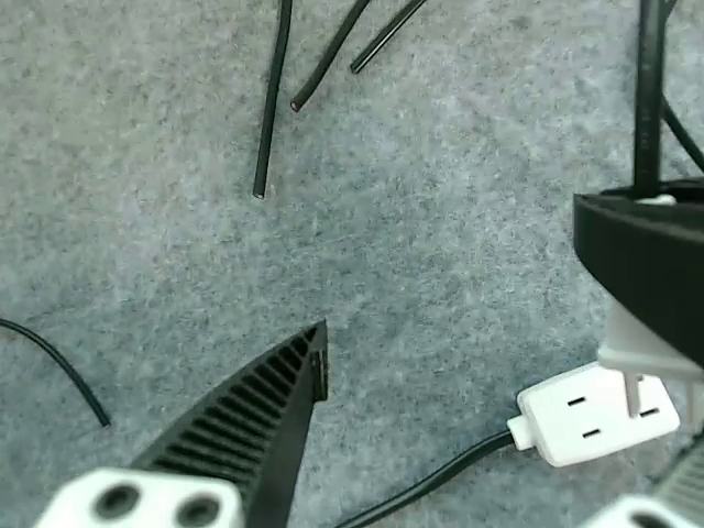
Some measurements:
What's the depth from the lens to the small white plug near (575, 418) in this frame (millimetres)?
The camera is 180 millimetres from the small white plug near (575, 418).

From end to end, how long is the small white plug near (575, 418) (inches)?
Maybe 2.2 inches.

